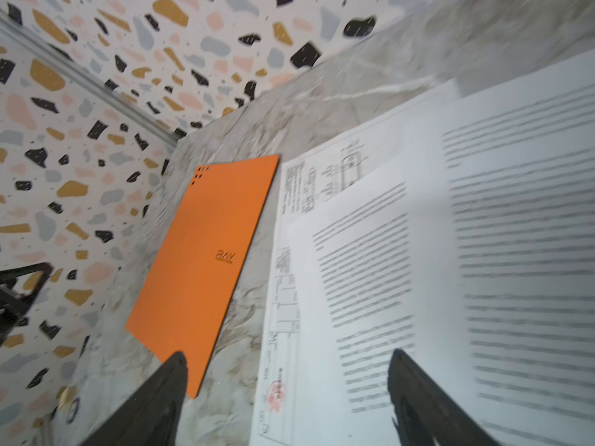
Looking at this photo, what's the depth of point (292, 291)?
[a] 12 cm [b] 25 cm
[b] 25 cm
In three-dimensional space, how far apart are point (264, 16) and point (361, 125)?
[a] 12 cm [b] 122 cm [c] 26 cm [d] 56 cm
[c] 26 cm
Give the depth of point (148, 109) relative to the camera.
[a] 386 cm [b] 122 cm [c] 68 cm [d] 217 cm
[c] 68 cm
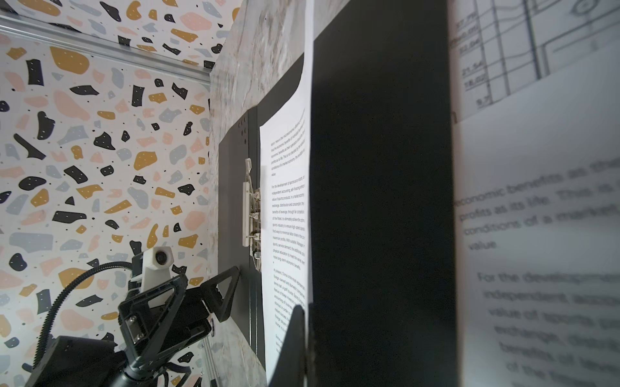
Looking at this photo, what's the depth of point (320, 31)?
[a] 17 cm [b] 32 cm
[a] 17 cm
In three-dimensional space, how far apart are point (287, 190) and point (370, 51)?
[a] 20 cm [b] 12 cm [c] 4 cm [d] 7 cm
[b] 12 cm
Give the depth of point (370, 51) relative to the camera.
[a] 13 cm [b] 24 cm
[a] 13 cm
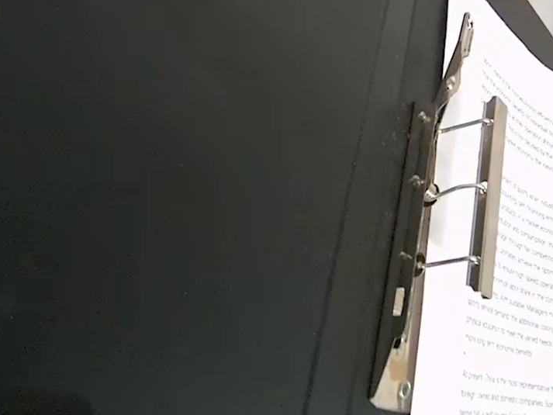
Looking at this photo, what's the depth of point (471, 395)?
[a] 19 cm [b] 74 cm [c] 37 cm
[a] 19 cm
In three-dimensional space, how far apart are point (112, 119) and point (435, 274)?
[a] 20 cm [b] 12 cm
[b] 12 cm
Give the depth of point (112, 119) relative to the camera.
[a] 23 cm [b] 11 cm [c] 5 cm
[b] 11 cm
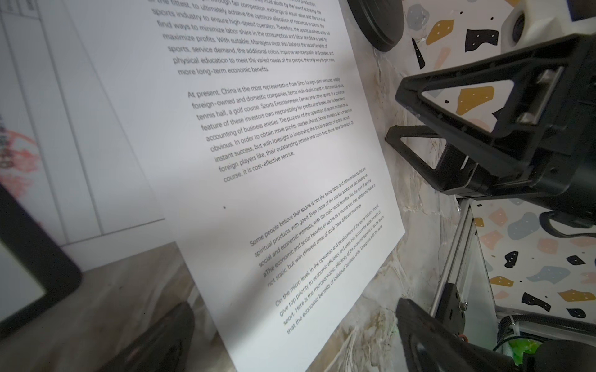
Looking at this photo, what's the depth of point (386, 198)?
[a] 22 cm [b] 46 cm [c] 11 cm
[a] 22 cm
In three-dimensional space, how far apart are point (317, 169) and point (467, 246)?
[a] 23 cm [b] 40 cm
[b] 40 cm
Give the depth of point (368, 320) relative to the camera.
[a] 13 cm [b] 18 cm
[b] 18 cm
